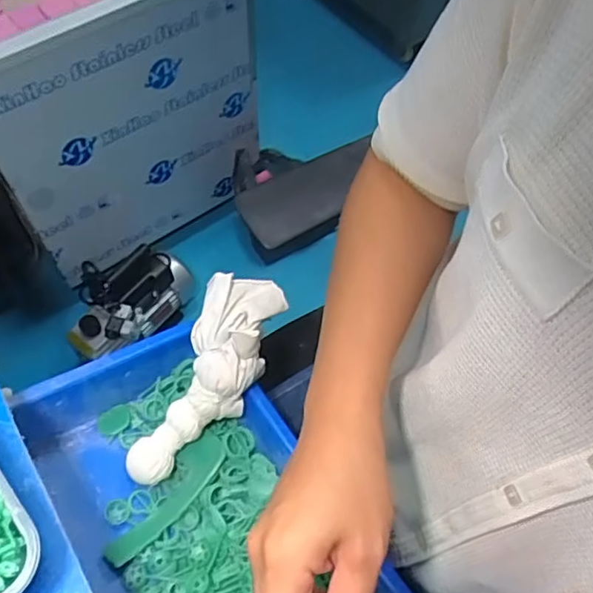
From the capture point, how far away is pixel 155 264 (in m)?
1.122

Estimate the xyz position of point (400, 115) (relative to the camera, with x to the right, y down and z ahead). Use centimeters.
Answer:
(6.5, -11.3, 36.5)

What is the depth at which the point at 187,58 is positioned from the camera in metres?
0.985

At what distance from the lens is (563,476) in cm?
26.5

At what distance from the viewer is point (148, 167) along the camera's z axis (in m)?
1.114

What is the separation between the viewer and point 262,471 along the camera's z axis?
49.1cm

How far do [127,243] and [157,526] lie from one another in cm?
84.9

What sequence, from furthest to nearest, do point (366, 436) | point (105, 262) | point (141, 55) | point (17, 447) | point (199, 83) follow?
point (105, 262), point (199, 83), point (141, 55), point (17, 447), point (366, 436)

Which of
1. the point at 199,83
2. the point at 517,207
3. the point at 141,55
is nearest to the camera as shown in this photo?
the point at 517,207

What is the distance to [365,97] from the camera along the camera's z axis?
158.8 centimetres

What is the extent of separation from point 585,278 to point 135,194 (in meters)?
1.038

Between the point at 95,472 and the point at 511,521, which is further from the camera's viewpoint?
the point at 95,472

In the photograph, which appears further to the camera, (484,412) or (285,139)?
(285,139)

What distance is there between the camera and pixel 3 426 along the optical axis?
36.6cm

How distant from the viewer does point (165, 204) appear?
4.009 ft

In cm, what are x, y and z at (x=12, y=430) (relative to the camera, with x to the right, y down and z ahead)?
(-18.2, 8.6, 36.7)

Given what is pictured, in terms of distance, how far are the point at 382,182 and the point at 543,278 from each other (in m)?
0.187

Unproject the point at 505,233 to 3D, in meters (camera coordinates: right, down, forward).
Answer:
(0.086, -0.026, 0.244)

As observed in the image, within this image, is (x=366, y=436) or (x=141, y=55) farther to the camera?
(x=141, y=55)

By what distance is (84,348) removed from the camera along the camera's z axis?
1071mm

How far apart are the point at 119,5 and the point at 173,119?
0.822 feet

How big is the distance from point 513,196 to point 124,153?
919 mm

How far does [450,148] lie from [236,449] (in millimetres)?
315
